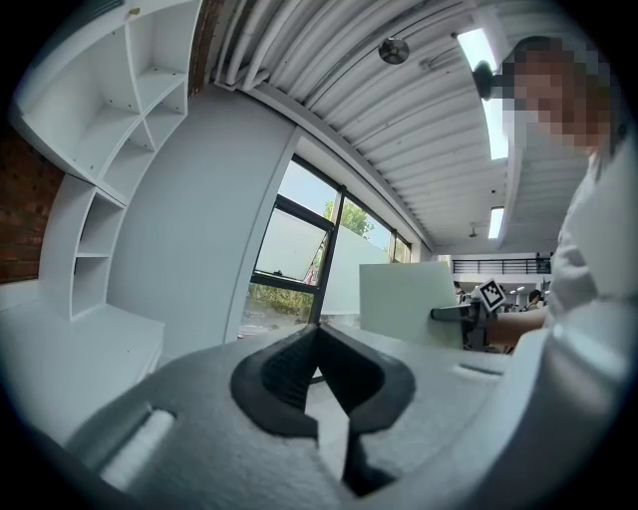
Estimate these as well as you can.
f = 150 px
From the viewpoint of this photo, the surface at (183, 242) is 0.82 m away.
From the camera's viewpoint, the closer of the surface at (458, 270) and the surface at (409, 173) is the surface at (409, 173).
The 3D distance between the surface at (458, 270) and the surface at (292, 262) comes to 7.73 m.
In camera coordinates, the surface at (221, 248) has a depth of 0.97 m.
